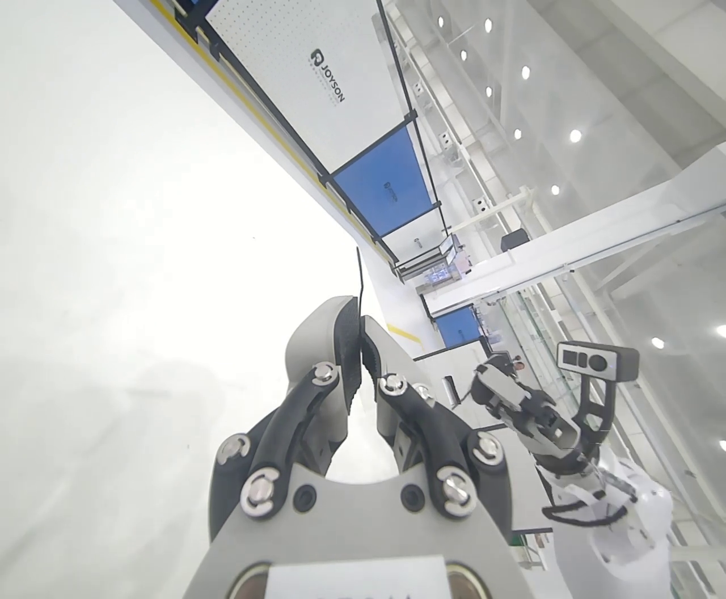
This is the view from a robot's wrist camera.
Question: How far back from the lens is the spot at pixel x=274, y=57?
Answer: The distance from the camera to the spot at pixel x=274, y=57 is 1.662 m.

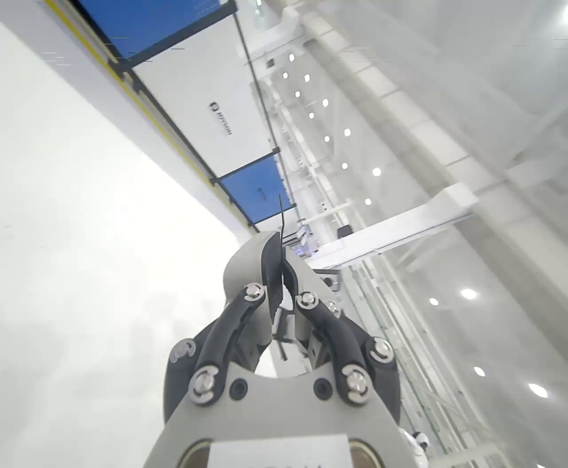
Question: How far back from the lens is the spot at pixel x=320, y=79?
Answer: The distance from the camera to the spot at pixel x=320, y=79 is 5.661 m.

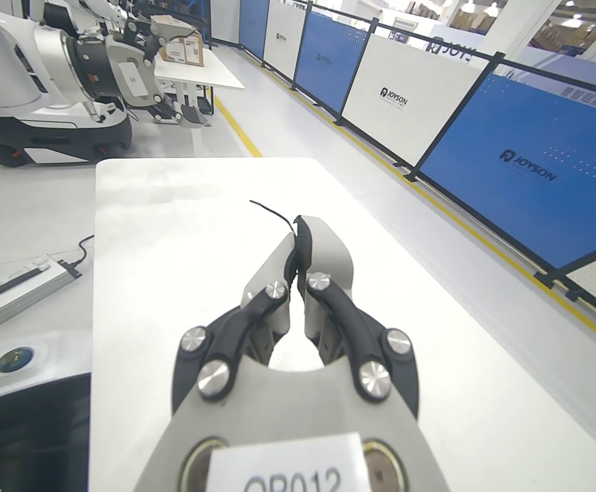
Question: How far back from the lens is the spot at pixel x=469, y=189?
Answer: The distance from the camera to the spot at pixel x=469, y=189 is 1.917 m.

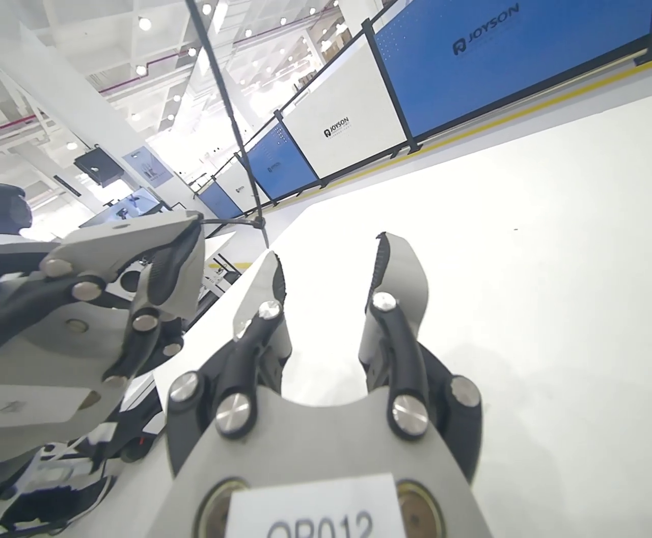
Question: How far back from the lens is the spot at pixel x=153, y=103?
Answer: The distance from the camera to the spot at pixel x=153, y=103 is 5.077 m.

